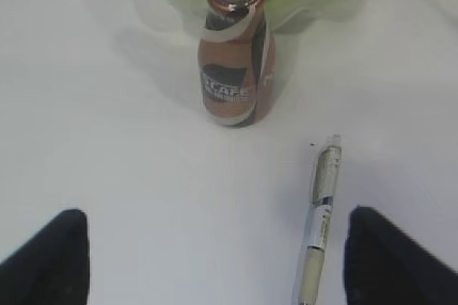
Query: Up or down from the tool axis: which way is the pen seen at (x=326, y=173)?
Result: Down.
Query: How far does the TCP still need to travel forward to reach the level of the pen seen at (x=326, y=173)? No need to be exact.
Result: 25 cm.
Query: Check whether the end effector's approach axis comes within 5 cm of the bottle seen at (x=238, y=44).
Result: Yes.
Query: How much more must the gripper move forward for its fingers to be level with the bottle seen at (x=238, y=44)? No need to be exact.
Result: 24 cm.
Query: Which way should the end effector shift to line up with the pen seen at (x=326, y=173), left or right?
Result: Right.
